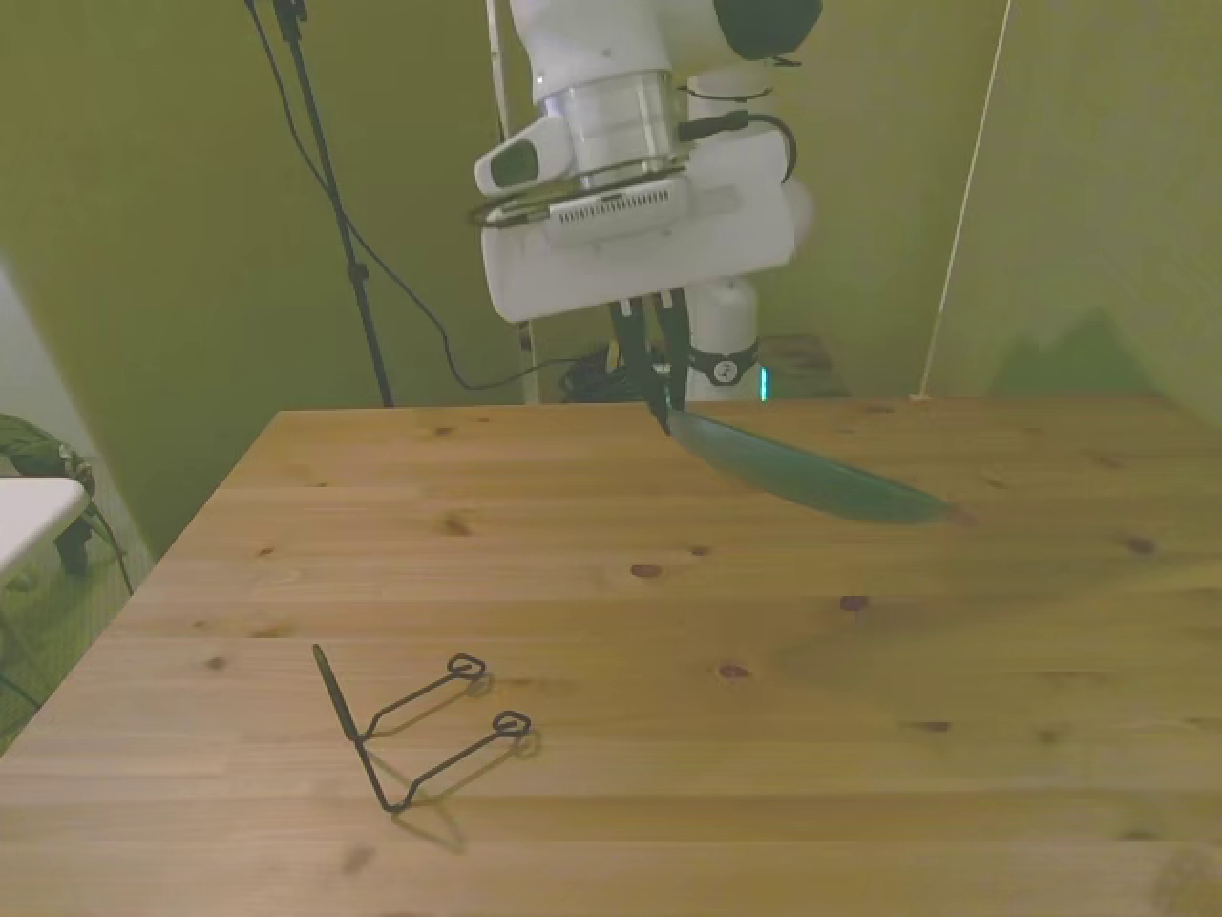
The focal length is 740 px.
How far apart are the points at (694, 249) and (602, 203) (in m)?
0.06
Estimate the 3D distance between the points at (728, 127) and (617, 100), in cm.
7.5
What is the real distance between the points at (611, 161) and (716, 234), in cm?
7.9
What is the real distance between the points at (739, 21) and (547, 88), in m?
0.13
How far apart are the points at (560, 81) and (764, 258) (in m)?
0.16
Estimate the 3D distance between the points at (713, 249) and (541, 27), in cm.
15.8
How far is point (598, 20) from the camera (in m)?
0.40
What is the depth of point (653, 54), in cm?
42.1
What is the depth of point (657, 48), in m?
0.42
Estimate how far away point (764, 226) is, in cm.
45.1
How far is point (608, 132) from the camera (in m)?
0.42
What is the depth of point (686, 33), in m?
0.47
